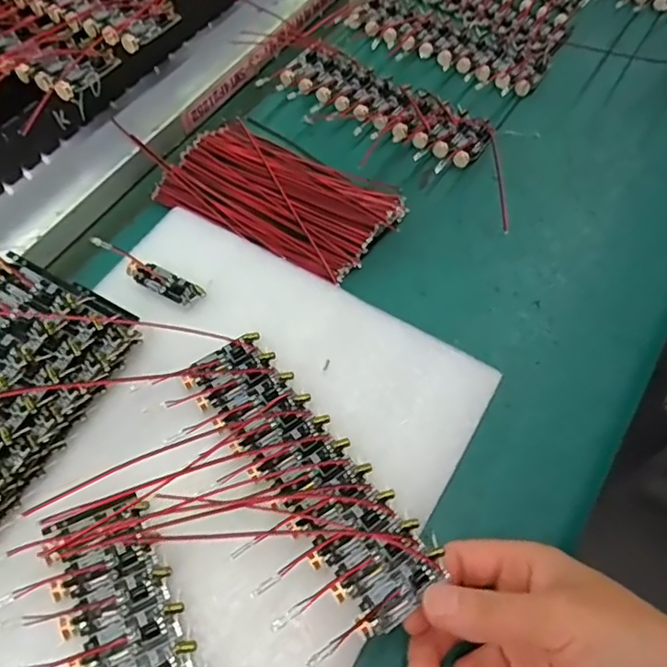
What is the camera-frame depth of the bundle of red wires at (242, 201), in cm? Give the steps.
Opposite edges: (114, 121), (373, 240)
Actual span across the line of sight ≈ 17.7 cm
Span in pixels = √((373 − 114)² + (240 − 121)²) = 285 px
Focal length ≈ 590 px
Depth = focal length × actual span ÷ span in pixels = 590 × 17.7 ÷ 285 = 36.6 cm
